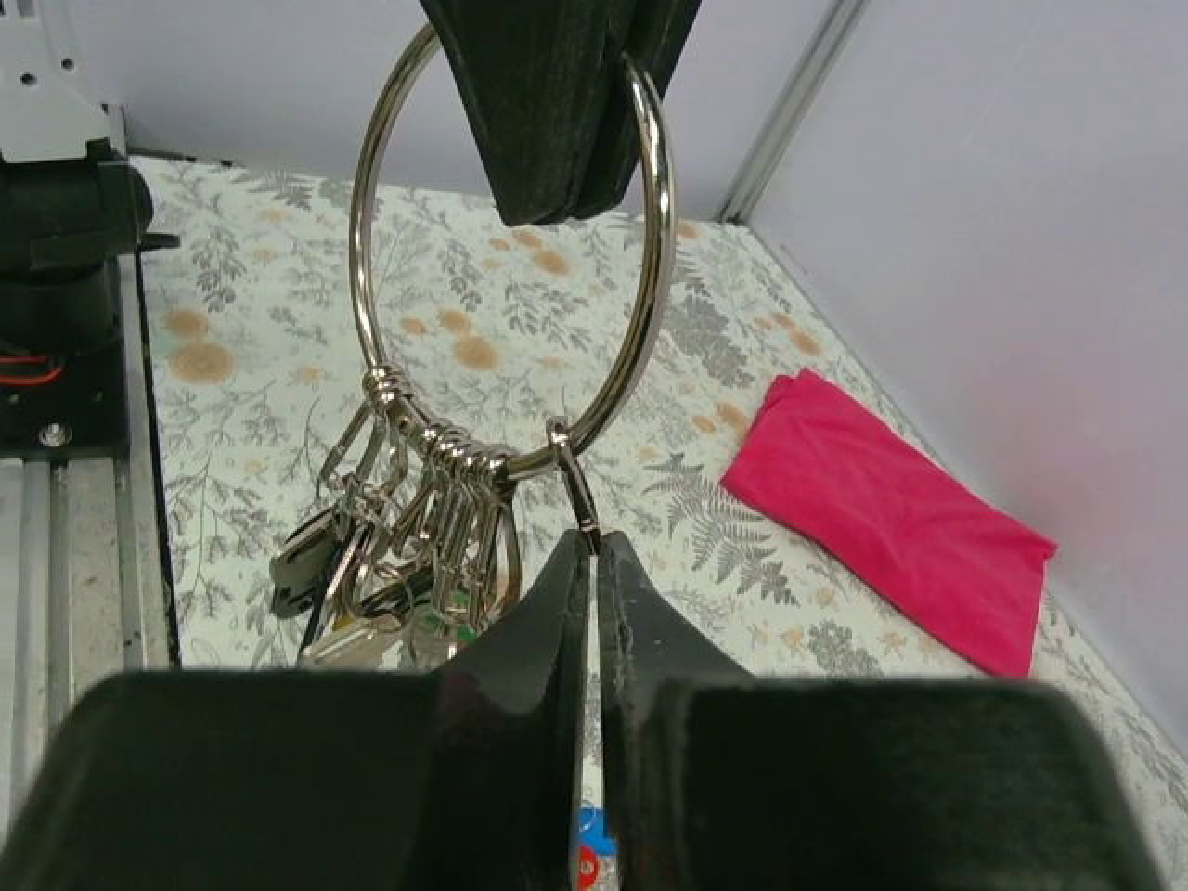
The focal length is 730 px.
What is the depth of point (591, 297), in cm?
72.1
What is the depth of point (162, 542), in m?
0.41
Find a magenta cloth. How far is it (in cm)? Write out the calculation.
Position in the image: (819, 464)
Opposite edges: (756, 420), (1037, 618)
Apparent size = sqrt((1037 - 756)^2 + (618 - 420)^2) = 344 px
True size: about 29.3 cm
Distance from the camera = focal length * true size / apparent size = 730 * 29.3 / 344 = 62.2 cm
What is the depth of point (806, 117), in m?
0.92
